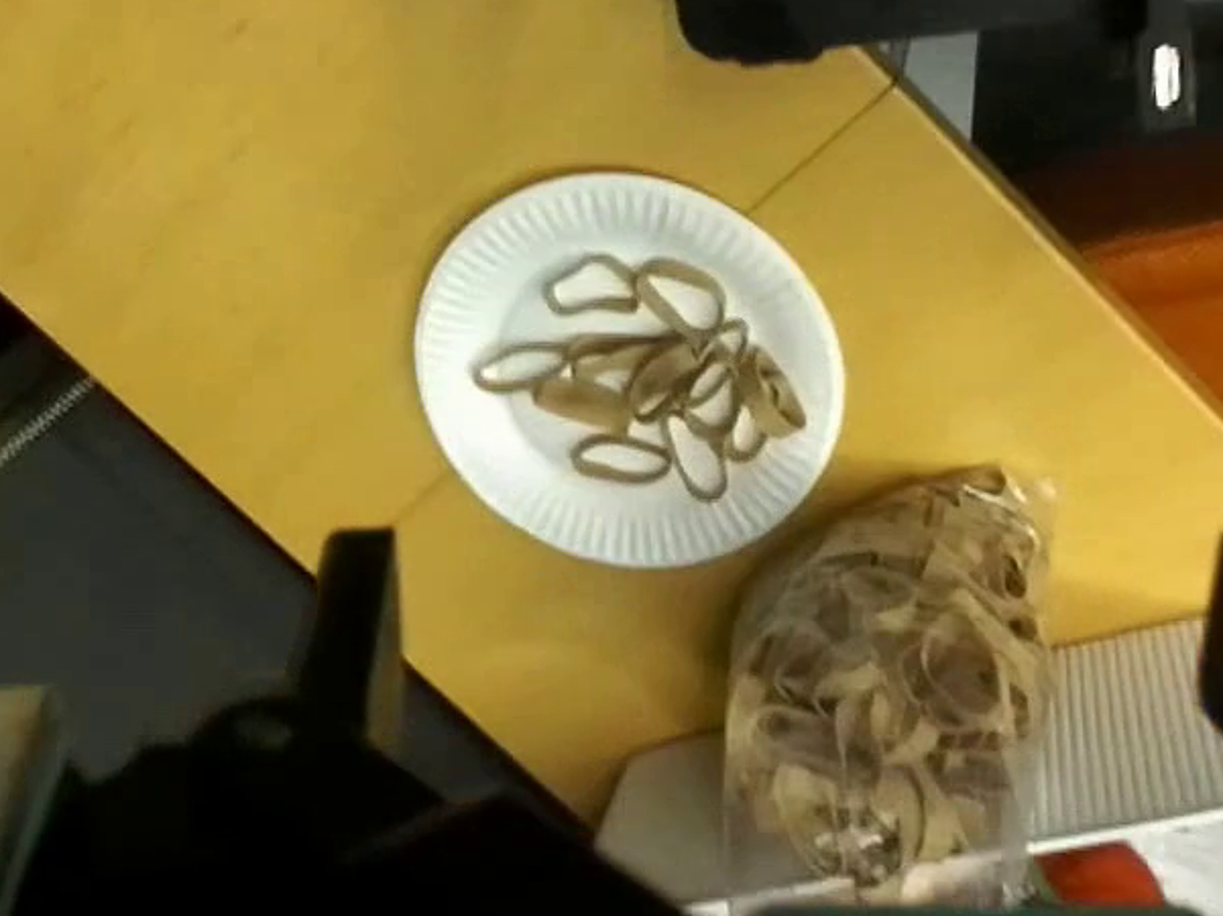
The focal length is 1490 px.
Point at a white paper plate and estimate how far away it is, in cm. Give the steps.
Position in the image: (485, 454)
Opposite edges: (433, 273), (826, 469)
Apparent size = sqrt((826 - 433)**2 + (469 - 273)**2) = 439 px
Physical size ~ 23.1 cm
Distance from the camera = focal length * physical size / apparent size = 1490 * 23.1 / 439 = 78.4 cm
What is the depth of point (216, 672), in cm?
89.1
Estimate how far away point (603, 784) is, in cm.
94.0
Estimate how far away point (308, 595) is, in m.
0.94
